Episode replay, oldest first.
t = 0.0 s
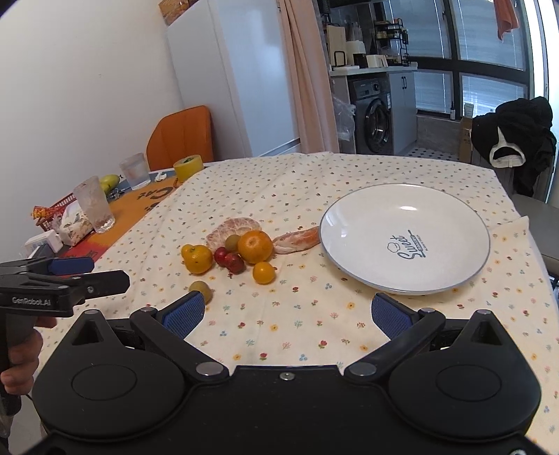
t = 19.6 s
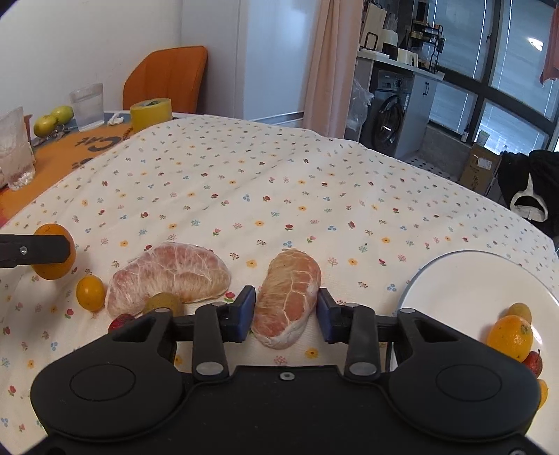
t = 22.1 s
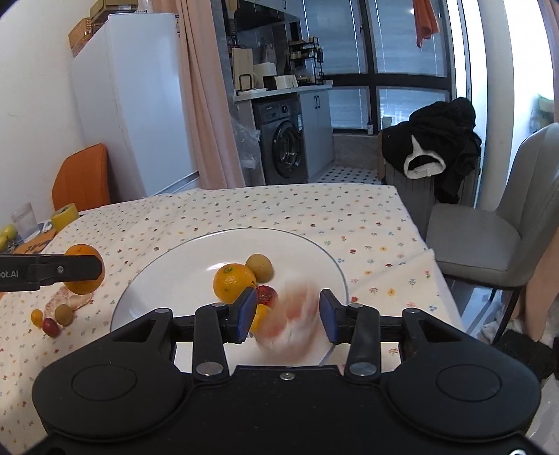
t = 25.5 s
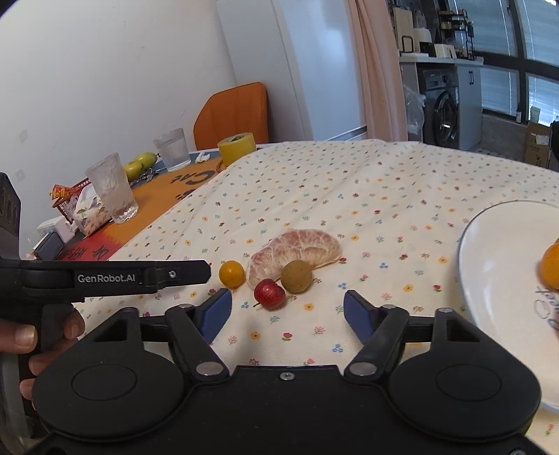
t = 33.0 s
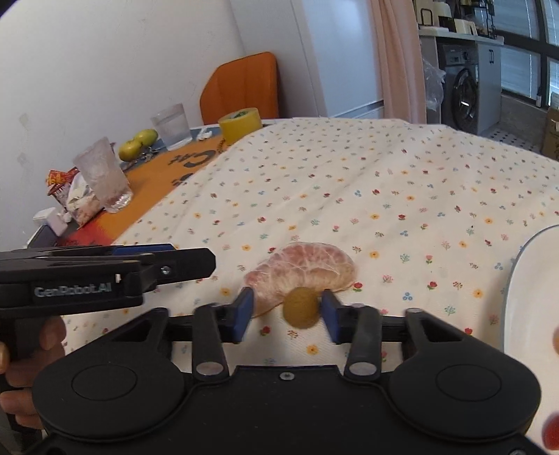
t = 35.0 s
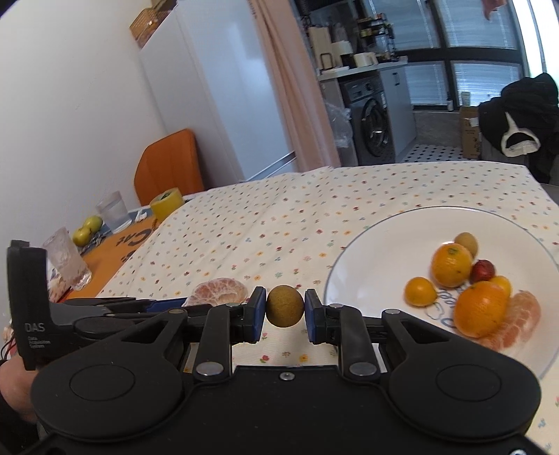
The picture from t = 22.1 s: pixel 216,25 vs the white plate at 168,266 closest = white plate at 168,266
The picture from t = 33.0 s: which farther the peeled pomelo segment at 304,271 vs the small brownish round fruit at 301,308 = peeled pomelo segment
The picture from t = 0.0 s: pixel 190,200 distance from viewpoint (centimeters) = 52.8
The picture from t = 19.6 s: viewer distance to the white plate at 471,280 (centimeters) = 15.9
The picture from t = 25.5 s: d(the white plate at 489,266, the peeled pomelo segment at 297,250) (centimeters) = 17.0
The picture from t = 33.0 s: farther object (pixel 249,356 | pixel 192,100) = pixel 192,100
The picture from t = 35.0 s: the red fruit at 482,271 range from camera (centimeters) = 17.2
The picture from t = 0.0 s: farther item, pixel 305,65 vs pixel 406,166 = pixel 305,65
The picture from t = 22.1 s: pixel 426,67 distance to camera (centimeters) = 184.0
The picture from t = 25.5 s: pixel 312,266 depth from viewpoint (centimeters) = 22.7
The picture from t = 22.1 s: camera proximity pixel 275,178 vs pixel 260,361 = pixel 260,361
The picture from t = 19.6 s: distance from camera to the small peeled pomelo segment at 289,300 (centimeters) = 12.6
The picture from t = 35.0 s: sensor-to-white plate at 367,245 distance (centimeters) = 23.8
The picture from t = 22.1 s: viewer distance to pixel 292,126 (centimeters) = 188.4
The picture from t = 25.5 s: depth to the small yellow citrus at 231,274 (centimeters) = 22.5
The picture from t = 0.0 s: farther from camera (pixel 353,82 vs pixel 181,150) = pixel 353,82
